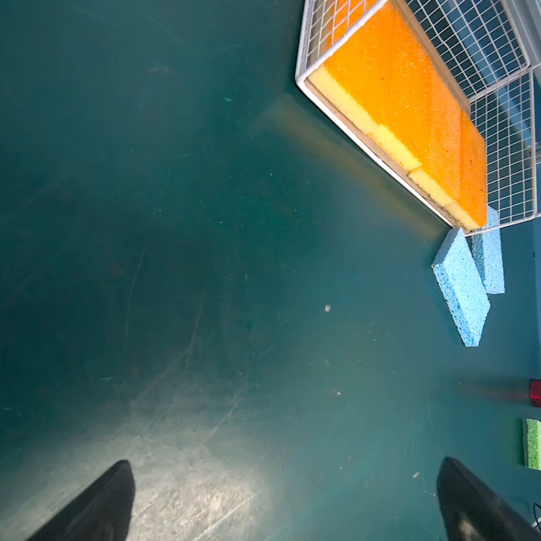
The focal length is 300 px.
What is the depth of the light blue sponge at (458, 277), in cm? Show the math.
Real span ≈ 12.6 cm
Edges: (444, 240), (480, 336)
Span in the image = √((480 - 444)² + (336 - 240)²) = 103 px
Distance = focal length · real span / span in the image = 300 · 12.6 / 103 = 36.7 cm
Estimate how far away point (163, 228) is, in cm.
15.8
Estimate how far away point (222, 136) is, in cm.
18.4
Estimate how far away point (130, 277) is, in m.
0.147
